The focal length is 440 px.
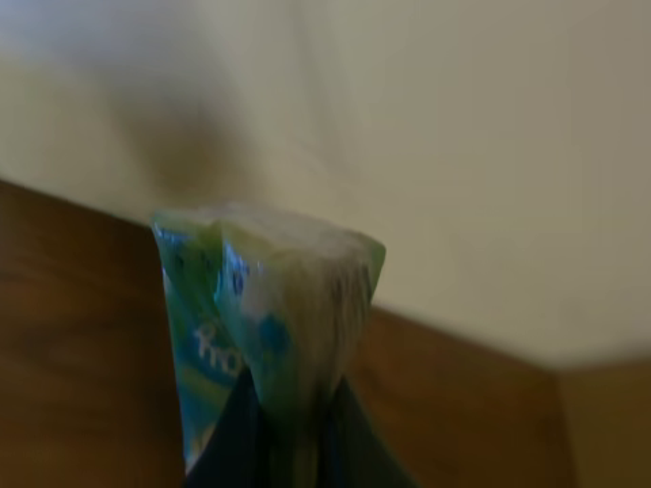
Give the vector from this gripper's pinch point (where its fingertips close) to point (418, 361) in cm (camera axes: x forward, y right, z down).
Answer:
(40.8, 11.2, 9.6)

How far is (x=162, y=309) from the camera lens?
0.335m

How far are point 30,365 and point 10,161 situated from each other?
0.136 m

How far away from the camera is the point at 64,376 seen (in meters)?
0.275

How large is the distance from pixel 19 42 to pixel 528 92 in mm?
251

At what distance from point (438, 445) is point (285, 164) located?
0.359 metres

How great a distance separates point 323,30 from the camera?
0.638ft

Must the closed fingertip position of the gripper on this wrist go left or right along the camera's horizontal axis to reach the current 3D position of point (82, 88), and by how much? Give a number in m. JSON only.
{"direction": "left", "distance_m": 0.118}

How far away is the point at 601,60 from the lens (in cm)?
21.9

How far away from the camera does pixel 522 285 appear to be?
44.7cm

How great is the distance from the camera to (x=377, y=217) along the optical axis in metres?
0.336

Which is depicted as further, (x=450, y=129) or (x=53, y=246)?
(x=53, y=246)

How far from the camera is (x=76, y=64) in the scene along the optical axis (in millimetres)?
204

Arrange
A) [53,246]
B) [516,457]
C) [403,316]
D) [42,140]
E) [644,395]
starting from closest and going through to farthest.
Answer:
[42,140] → [53,246] → [403,316] → [516,457] → [644,395]

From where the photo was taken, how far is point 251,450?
60mm

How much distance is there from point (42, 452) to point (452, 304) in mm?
392

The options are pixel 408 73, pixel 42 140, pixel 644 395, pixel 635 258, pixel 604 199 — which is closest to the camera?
pixel 408 73

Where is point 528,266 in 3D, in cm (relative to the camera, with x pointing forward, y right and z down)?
(41.3, 18.0, 2.0)

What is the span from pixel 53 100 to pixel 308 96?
5.49 inches

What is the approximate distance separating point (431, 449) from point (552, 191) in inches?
11.64

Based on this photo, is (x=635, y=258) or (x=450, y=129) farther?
(x=635, y=258)

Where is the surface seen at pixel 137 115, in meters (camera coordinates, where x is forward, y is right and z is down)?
(0.237, -0.105, -0.072)

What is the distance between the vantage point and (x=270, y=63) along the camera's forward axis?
20.8 centimetres

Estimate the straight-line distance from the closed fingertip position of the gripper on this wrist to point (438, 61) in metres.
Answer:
0.180

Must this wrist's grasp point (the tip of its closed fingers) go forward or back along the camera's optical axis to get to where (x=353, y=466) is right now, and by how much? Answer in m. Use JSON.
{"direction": "back", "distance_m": 0.038}

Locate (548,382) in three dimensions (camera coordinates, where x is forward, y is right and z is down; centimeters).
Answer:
(66.6, 31.9, 20.0)

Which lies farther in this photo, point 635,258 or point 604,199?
point 635,258
